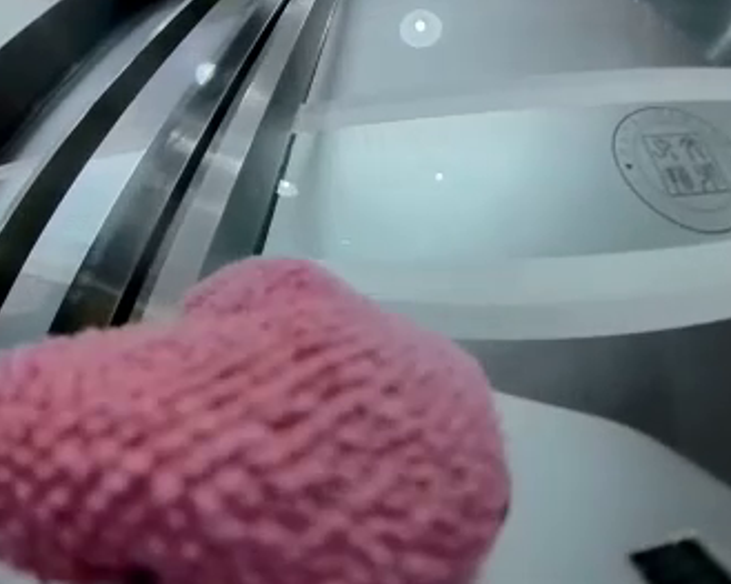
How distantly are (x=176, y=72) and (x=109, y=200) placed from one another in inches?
11.03

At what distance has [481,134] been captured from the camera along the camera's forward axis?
0.843ft

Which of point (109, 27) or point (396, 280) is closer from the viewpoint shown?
point (396, 280)

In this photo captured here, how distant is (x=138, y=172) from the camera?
1.007ft

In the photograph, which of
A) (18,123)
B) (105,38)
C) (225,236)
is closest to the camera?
(225,236)

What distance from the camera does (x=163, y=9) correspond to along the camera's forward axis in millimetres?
693

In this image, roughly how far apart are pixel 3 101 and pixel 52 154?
0.864m

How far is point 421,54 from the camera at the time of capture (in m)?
0.315

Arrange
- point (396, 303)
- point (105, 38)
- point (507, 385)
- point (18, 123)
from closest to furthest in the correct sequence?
point (507, 385) → point (396, 303) → point (18, 123) → point (105, 38)

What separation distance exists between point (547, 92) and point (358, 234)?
22.1 centimetres

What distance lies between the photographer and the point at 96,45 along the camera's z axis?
730 millimetres

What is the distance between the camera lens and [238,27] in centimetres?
42.2

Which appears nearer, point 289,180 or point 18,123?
point 289,180

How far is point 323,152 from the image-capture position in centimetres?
28.5

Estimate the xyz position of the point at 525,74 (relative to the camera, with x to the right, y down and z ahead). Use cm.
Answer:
(16.6, -19.8, 27.1)

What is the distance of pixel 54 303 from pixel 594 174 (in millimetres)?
495

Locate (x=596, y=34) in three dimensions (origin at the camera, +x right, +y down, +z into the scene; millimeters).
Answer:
(275, -258, 272)

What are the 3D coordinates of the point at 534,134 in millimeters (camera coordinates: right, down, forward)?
(144, -120, 246)

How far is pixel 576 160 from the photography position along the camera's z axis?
9.03 inches

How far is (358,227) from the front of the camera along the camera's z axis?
0.248 m

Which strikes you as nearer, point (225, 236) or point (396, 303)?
point (225, 236)

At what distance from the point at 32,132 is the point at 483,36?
102.5cm

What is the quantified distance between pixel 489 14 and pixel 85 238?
56.8 centimetres
